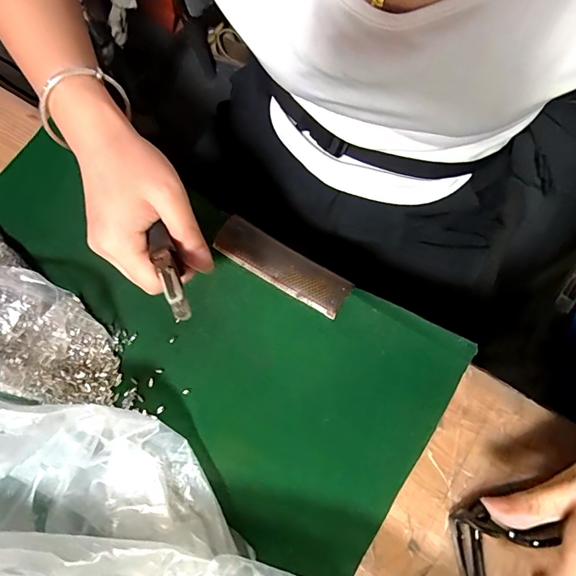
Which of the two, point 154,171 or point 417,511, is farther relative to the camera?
point 417,511

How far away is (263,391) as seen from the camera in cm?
31.7

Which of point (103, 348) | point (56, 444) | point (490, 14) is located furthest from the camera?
point (103, 348)

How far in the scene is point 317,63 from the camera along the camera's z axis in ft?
0.771

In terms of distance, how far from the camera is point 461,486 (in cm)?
29.9

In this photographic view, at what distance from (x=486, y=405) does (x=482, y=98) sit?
0.215 m

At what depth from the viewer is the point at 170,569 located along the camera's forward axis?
0.256 metres

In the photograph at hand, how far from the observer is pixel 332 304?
0.329 meters

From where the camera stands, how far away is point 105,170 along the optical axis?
241 millimetres

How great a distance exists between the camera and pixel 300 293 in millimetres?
332

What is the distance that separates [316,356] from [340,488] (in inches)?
3.74

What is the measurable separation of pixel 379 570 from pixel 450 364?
151 mm

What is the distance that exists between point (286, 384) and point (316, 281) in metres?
0.084

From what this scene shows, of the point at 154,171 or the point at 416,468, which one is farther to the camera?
the point at 416,468

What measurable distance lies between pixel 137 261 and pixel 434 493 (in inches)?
10.20

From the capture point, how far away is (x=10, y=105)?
38.9 cm

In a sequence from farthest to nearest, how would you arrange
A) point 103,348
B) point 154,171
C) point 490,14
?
point 103,348
point 154,171
point 490,14

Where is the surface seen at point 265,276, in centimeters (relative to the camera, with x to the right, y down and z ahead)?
(-1.8, -0.9, 33.8)

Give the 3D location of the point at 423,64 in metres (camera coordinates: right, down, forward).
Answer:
(0.071, -0.118, 0.218)

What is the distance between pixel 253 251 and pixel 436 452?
8.16 inches

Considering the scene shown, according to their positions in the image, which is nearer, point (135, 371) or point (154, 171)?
point (154, 171)

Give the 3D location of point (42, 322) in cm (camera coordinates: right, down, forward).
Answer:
(-18.9, 2.6, 31.9)

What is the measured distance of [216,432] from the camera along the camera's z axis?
0.308m
